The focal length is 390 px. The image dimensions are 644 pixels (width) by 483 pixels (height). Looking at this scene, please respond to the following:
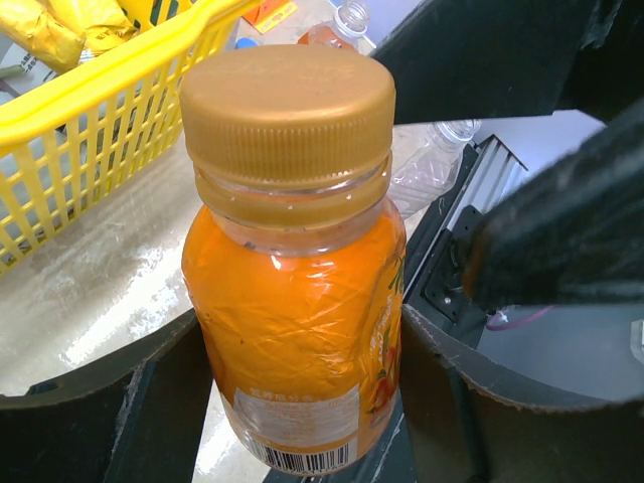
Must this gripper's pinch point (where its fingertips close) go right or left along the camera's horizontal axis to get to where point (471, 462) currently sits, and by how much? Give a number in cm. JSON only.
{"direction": "right", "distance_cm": 3.5}

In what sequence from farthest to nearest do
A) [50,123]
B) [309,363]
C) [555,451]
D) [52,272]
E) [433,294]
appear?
[433,294] > [52,272] > [50,123] > [309,363] > [555,451]

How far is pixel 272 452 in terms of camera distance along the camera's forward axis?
0.341 feet

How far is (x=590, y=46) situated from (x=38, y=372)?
421mm

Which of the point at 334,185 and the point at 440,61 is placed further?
the point at 440,61

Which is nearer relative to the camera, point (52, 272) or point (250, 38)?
point (52, 272)

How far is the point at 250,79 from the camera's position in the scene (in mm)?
67

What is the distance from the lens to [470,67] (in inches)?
4.14

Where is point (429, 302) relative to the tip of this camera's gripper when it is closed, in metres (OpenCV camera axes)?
(0.146, 0.054, 0.387)

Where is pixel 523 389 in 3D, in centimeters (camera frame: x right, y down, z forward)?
(3.6, 2.7, 7.2)

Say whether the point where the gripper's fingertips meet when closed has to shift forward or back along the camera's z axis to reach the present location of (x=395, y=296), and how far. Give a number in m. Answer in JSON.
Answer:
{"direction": "back", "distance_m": 0.050}

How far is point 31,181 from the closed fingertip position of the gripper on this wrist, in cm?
20.9

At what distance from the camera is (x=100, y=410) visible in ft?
0.216

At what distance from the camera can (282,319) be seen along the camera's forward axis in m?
0.077

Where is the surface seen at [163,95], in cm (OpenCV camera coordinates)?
(-13.0, -11.7, 30.6)

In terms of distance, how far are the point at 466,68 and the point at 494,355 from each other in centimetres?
53.4

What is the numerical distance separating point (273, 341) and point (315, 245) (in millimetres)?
22

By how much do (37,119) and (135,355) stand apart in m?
0.138

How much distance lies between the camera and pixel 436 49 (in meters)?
0.100

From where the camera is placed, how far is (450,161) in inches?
14.36

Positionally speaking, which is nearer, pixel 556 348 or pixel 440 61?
pixel 440 61

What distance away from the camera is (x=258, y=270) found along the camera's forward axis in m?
0.075

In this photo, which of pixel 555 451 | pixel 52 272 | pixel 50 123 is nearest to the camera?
pixel 555 451

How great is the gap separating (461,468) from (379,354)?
2.9 centimetres

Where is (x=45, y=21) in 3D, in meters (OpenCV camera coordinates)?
(-0.185, -0.146, 0.254)

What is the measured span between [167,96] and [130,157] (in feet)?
0.254

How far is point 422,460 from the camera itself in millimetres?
106
